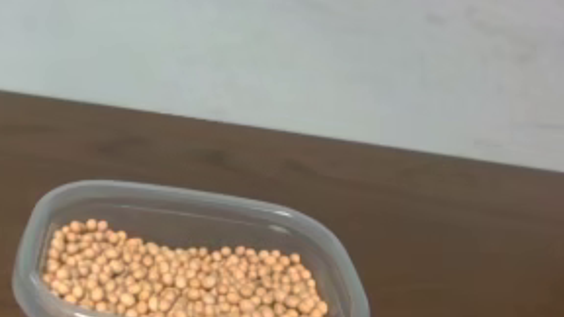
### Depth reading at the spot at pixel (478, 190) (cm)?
64.7 centimetres

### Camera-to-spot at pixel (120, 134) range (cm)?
55.5 centimetres

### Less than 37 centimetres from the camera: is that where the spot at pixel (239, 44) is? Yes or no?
no

